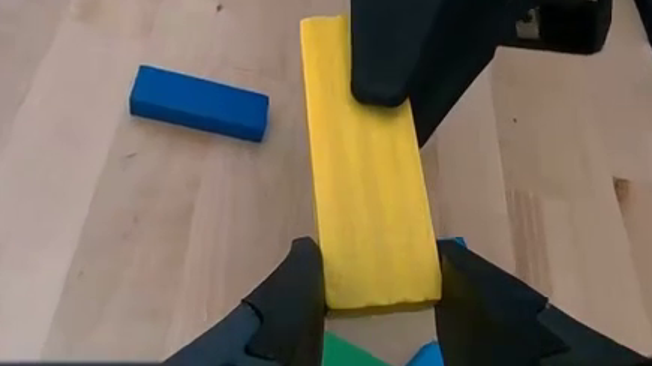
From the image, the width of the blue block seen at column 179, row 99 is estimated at 2.7 centimetres.
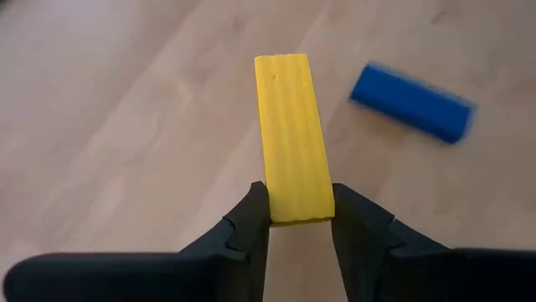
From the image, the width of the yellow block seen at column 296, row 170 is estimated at 2.3 centimetres.
